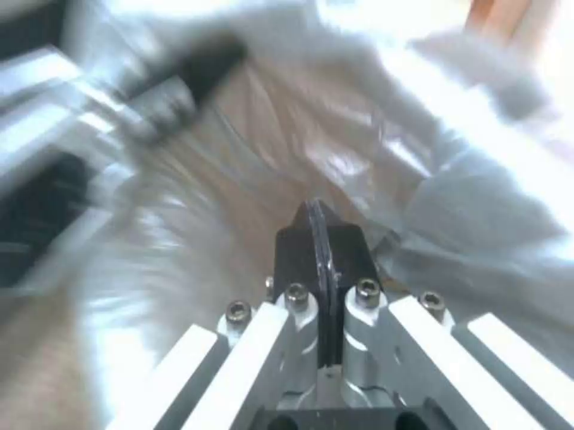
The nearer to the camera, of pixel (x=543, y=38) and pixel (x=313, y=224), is pixel (x=313, y=224).
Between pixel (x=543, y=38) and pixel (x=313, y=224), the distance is 55 centimetres.
